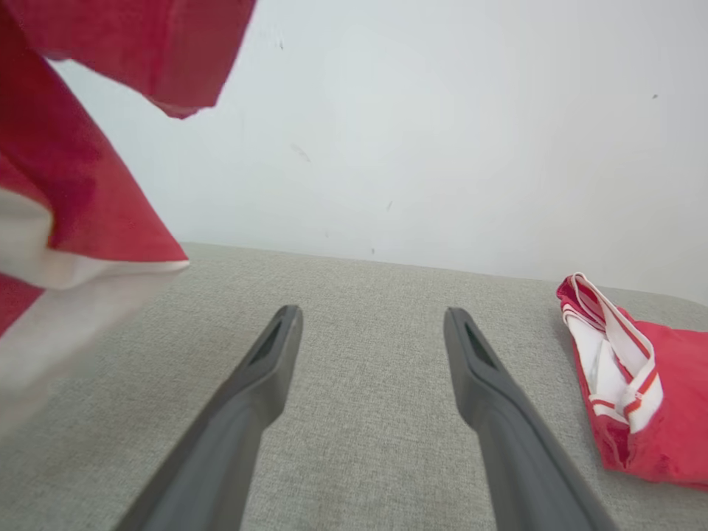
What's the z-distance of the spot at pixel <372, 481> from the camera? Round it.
7 in
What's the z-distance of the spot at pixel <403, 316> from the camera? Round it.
12 in
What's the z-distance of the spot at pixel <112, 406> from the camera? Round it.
9 in
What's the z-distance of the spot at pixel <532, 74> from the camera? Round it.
20 in
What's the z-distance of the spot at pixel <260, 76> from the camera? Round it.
23 in
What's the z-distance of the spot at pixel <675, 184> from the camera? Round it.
20 in
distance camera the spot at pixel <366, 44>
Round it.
21 in
